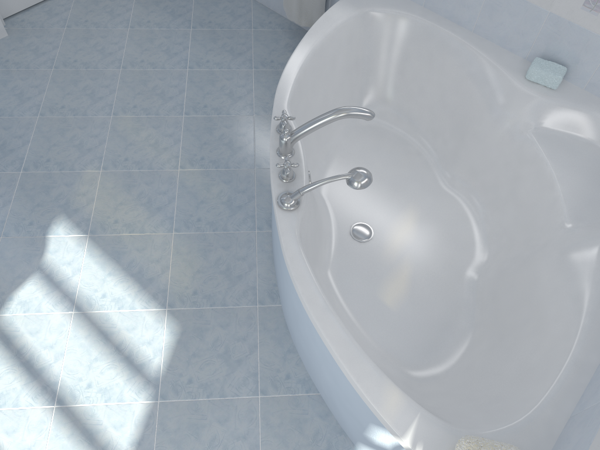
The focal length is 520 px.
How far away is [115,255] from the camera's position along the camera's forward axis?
6.63 feet

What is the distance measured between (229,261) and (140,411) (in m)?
0.63

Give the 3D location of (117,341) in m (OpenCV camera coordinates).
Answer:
(-0.64, 0.41, 1.83)

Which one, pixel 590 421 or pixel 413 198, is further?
pixel 413 198

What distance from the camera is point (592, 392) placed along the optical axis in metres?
1.29

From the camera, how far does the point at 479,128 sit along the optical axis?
215 cm

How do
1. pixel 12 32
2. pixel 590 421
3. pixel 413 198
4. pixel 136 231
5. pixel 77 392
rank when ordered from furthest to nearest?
pixel 12 32 → pixel 413 198 → pixel 136 231 → pixel 77 392 → pixel 590 421

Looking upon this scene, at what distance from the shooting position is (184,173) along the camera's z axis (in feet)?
7.45

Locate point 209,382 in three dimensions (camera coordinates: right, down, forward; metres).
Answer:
(-0.31, 0.54, 1.76)

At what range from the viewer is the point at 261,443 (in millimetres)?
1667

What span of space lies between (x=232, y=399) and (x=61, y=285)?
2.57ft

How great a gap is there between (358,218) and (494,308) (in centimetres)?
63

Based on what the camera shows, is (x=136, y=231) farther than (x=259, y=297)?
Yes

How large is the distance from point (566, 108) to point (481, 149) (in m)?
0.34

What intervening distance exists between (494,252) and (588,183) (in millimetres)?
417

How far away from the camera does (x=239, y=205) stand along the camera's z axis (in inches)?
86.1

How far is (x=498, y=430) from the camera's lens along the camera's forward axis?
130cm

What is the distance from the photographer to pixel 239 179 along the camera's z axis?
227 centimetres

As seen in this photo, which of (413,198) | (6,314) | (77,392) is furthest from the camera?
(413,198)

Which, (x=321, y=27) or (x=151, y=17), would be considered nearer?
(x=321, y=27)

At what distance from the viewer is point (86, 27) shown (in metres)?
2.80

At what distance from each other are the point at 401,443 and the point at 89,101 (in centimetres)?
208

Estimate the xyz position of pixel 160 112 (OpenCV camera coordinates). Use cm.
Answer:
(-66, -54, 247)
